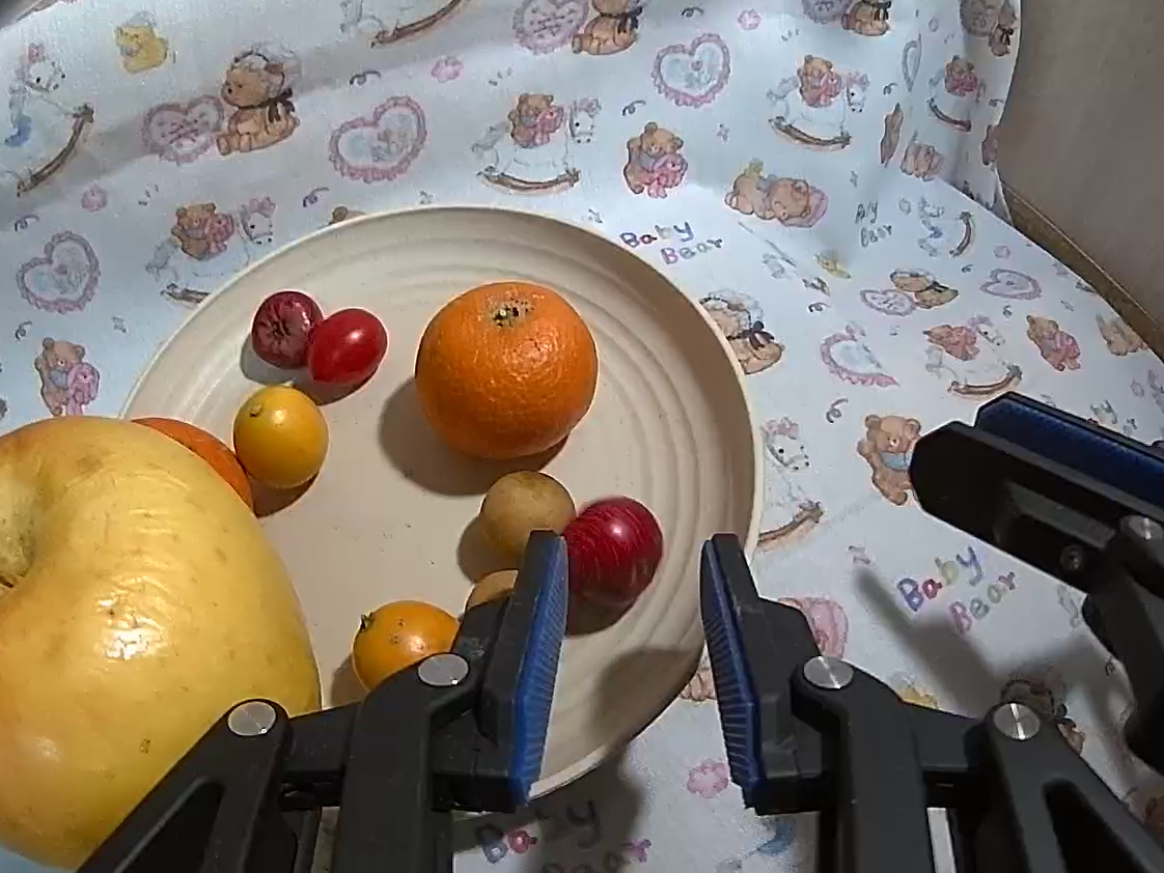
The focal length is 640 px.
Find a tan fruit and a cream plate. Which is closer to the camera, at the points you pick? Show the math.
Tan fruit: pixel (526, 511), depth ≈ 14.7 cm
Cream plate: pixel (681, 358), depth ≈ 19.5 cm
Comparison: 14.7 < 19.5
Closer to the camera: tan fruit
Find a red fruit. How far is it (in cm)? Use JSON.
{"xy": [613, 548], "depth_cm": 14.2}
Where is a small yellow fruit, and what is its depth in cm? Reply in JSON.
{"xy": [280, 434], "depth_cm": 15.4}
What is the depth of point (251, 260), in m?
0.203
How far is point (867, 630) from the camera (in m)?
0.157
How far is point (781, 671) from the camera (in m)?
0.079
